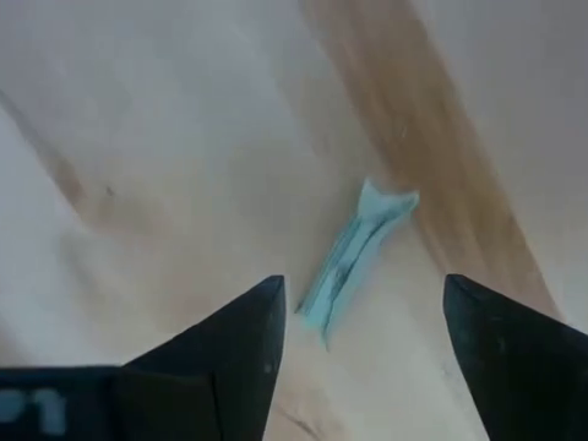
<question>Okay, the surface at [575, 28] versus the surface at [79, 105]: which one's closer to the camera?</question>
<answer>the surface at [575, 28]</answer>
<question>Give the depth of the surface at [371, 206] relative to the camera. I need it in centimeters.</question>
<answer>12.2 centimetres</answer>
<question>Find the distance between the surface at [575, 28] and the surface at [333, 125]. I need it in centimeters.</question>
<answer>6.8 centimetres</answer>
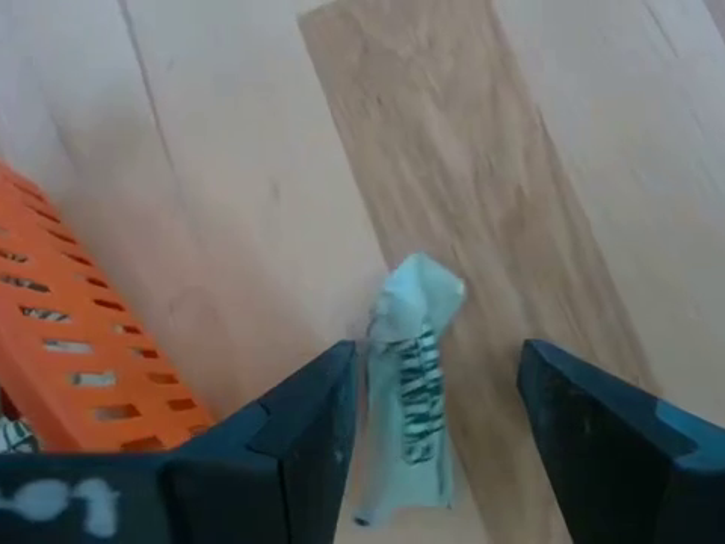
<question>Okay, the surface at [496, 366] versus the surface at [55, 83]: which one's closer to the camera?</question>
<answer>the surface at [496, 366]</answer>
<question>Give the depth of the surface at [703, 177] relative to the camera. I need it in centimeters.</question>
<answer>9.2 centimetres</answer>
<question>Find the distance between the surface at [496, 366] and the surface at [55, 83]. I need it in centimeters.</question>
<answer>12.4 centimetres</answer>
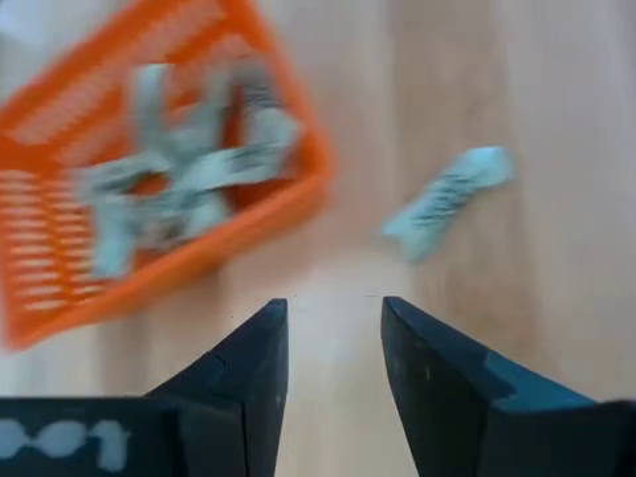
<question>Okay, the surface at [121, 317] versus the surface at [604, 204]: which one's closer to the camera?</question>
<answer>the surface at [604, 204]</answer>
<question>Give the depth of the surface at [567, 155] relative to the camera. I need it in centimeters.</question>
<answer>17.0 centimetres</answer>
<question>Find the distance between the surface at [567, 155] and the surface at [604, 204]. I need it in centimeters.</question>
<answer>2.3 centimetres</answer>
